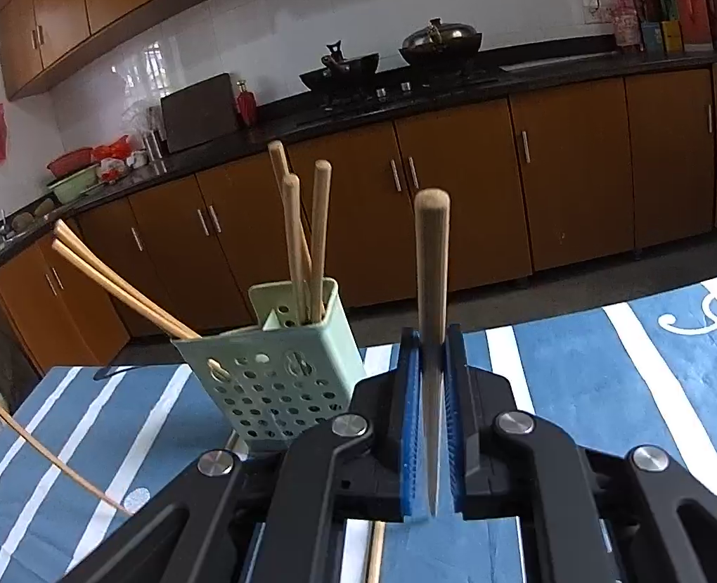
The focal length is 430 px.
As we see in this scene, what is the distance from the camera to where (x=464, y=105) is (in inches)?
47.50

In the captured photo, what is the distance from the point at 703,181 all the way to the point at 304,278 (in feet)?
5.289

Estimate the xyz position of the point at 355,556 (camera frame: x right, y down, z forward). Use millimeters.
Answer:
(-10, 186, 263)

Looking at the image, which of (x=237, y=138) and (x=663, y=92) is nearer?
(x=663, y=92)

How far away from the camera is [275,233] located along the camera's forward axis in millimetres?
1526

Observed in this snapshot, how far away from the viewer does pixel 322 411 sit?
32.6cm

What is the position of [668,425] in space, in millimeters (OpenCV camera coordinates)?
(228, 113, 258)

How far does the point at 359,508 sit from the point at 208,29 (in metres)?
2.154

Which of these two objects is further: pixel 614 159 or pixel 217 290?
pixel 217 290

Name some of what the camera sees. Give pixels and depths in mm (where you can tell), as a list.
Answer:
- slanted chopstick [12, 422]
- holder [286, 373]: 304 mm

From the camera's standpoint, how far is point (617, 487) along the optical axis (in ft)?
0.213

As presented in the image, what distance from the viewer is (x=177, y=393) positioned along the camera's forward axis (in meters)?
0.485

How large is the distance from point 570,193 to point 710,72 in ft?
2.293

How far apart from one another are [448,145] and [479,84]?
230 mm

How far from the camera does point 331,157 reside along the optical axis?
1358 millimetres

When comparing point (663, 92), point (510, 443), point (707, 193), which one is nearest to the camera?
point (510, 443)

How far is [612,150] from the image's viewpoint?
1.190 metres

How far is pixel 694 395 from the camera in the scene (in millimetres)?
268
